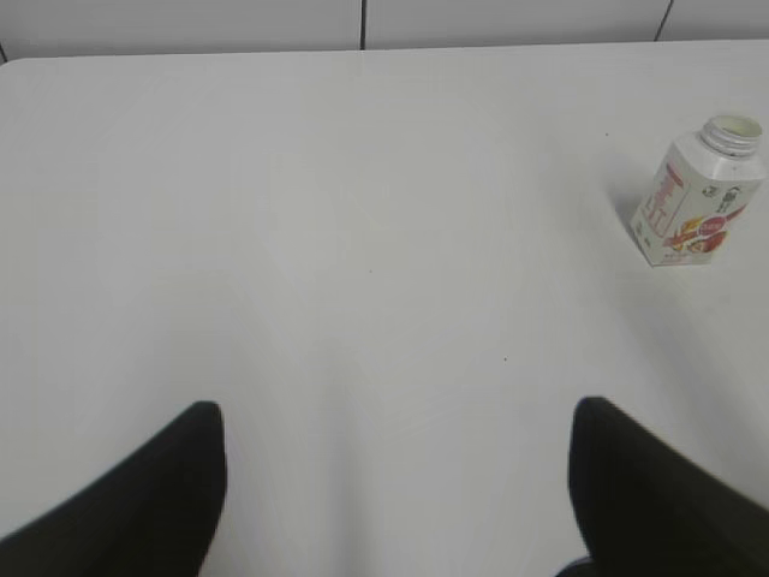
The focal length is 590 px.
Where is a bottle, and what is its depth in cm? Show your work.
Position in the image: (699, 194)
Edge pixels: (660, 164), (738, 217)
Size in pixels = √((738 − 660)² + (217 − 164)²) = 94 px
Real size ≈ 6.7 cm
Distance from the camera = focal length × real size ÷ size in pixels = 590 × 6.7 ÷ 94 = 42.1 cm
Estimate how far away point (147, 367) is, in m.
0.398
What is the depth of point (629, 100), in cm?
65.2
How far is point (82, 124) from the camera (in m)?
0.579
